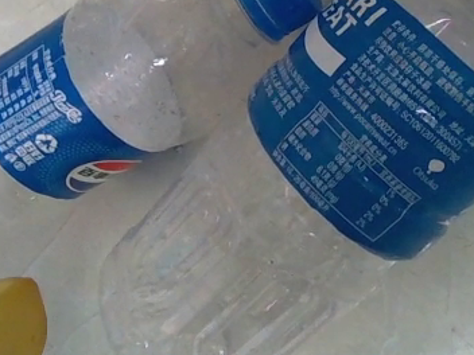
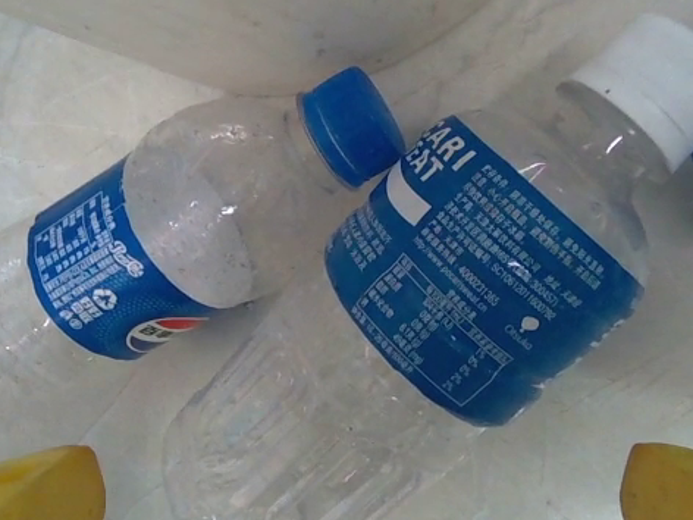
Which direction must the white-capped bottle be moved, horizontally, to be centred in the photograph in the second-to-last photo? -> Left.
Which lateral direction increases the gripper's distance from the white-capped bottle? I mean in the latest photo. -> Left.
